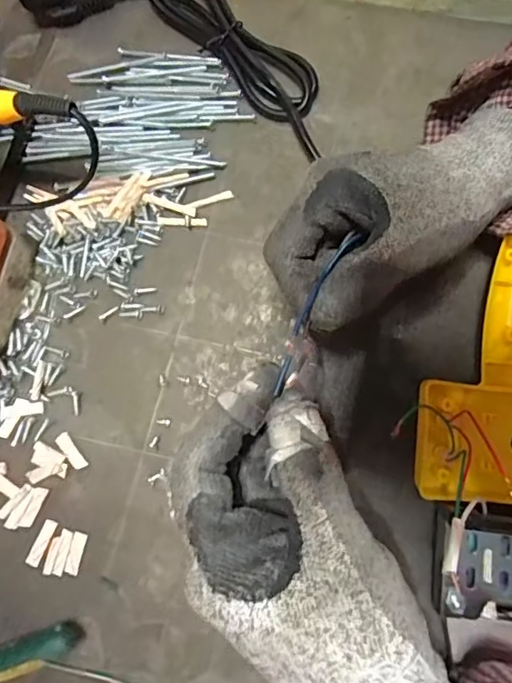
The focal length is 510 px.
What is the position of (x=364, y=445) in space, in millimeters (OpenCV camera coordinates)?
(63, 57, 299)

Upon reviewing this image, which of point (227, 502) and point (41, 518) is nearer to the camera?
point (227, 502)

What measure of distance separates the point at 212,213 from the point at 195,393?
0.113 meters

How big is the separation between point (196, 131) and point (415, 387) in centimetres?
22.1

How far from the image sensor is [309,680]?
0.596 ft

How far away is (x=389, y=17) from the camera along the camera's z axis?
0.332 metres

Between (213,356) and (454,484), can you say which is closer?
(454,484)

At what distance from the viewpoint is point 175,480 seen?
201 millimetres

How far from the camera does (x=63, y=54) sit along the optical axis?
356 mm

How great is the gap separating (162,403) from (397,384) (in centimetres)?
13.8

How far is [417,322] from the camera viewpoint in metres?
0.305

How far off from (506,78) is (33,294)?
0.301 metres

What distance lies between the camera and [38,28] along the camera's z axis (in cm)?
36.2

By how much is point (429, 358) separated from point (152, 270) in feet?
0.593

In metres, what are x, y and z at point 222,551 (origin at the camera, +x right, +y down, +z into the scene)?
(-0.010, 0.069, 0.192)

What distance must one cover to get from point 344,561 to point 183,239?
0.715ft

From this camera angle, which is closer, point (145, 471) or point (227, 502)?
point (227, 502)

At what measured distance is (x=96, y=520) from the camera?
12.35 inches

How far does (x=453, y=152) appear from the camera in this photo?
0.709 feet

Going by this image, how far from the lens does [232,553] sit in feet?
0.629

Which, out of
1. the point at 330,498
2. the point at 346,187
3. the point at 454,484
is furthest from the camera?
the point at 454,484

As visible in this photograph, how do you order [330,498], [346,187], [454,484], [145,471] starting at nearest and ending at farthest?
[330,498], [346,187], [454,484], [145,471]

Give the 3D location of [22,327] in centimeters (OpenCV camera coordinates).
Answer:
(-13.9, -1.2, 32.9)
